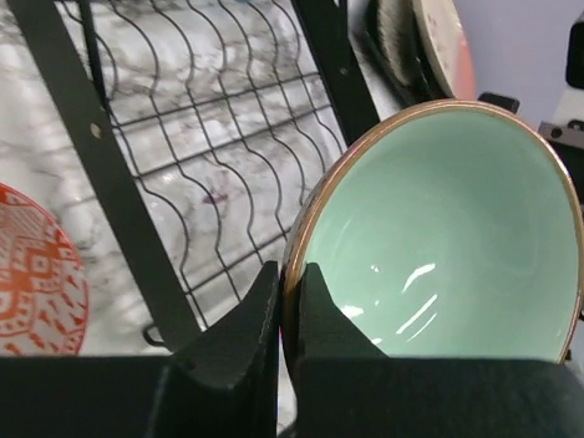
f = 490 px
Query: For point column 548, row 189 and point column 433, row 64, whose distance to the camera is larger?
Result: point column 433, row 64
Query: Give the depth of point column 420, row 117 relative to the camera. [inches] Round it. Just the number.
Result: 6
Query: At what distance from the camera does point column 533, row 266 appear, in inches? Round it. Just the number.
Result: 7
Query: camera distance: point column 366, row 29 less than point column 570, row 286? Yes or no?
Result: no
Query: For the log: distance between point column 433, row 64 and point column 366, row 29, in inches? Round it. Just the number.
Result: 4
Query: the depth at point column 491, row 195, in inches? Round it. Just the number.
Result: 7
